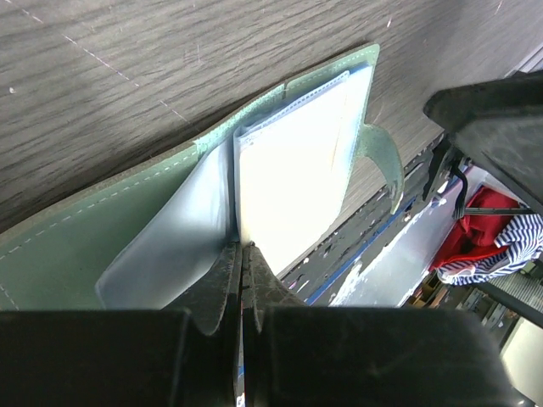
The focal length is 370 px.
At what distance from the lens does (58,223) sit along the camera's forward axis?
0.083 m

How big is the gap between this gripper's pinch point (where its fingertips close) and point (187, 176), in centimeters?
5.1

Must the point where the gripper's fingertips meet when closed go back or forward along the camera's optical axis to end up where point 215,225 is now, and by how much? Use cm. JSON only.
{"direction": "back", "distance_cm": 2.1}

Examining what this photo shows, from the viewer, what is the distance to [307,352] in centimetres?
3.2

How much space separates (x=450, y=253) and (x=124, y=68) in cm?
81.7

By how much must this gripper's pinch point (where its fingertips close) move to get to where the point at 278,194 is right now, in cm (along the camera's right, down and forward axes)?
(1.6, -2.2, 0.1)

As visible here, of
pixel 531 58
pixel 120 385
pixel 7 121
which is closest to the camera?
pixel 120 385

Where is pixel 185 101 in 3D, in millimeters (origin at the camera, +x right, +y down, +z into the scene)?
(-24, -28, 99)

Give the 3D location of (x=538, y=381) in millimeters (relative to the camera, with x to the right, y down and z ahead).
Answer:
(2717, 1817, 3895)

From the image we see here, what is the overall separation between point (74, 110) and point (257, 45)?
5.7 centimetres

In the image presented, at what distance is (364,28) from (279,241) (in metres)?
0.097

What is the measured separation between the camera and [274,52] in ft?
0.381

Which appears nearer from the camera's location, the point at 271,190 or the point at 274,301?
the point at 274,301

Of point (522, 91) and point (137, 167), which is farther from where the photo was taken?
point (522, 91)

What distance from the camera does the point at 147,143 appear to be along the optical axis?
0.315 ft

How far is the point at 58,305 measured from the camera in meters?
0.092

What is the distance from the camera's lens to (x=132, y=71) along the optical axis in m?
0.083

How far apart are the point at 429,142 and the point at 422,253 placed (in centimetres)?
36.1

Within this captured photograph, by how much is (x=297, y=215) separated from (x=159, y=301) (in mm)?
78

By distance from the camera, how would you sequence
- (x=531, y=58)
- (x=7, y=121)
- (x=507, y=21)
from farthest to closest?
1. (x=531, y=58)
2. (x=507, y=21)
3. (x=7, y=121)

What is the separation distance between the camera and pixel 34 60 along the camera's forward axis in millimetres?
66

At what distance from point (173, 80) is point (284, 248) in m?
0.109

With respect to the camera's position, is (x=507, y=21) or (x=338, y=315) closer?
(x=338, y=315)

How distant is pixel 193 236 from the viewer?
4.77 inches

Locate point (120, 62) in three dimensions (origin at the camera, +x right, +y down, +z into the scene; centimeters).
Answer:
(-3.4, -3.1, 7.9)

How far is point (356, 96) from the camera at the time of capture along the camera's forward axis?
0.160 meters

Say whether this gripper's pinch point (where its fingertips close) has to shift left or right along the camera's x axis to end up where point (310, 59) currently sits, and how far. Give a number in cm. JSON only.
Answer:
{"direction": "right", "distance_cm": 2.7}
